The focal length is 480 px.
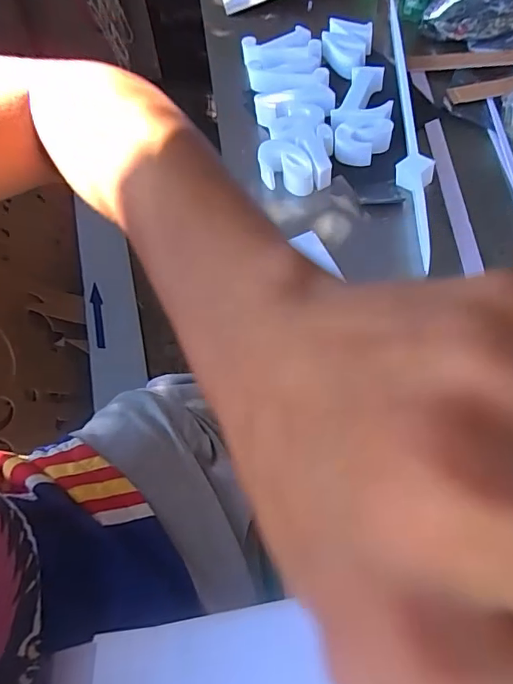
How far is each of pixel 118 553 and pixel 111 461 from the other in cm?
9.0

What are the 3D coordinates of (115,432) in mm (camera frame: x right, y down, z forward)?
(-137, 92, 526)

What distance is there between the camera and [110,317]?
1.47 meters

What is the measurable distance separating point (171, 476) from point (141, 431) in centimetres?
5.7

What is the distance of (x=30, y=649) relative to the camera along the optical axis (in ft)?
1.19

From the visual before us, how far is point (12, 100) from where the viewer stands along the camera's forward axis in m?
0.25

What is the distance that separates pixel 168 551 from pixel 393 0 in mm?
1057

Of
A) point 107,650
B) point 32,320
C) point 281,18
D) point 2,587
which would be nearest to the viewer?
point 107,650

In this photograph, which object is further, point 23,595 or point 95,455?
point 95,455

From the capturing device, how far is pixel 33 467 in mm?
500

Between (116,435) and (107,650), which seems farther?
(116,435)

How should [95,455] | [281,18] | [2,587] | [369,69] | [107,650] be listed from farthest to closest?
[281,18] > [369,69] > [95,455] > [2,587] > [107,650]

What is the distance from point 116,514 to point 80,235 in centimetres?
112.4

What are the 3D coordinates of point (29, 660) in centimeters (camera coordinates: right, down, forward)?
(-14.6, 21.3, 35.9)

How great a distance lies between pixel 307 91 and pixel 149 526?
0.70 metres

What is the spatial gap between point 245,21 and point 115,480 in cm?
94.5

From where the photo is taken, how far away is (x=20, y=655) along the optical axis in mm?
355

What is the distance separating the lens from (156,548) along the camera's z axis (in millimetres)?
463

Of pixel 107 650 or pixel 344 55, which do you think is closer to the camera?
pixel 107 650

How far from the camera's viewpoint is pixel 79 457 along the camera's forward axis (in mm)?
501

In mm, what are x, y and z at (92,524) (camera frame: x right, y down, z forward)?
(-139, 163, 464)

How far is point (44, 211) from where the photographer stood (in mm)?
1575

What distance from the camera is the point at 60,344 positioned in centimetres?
145.5
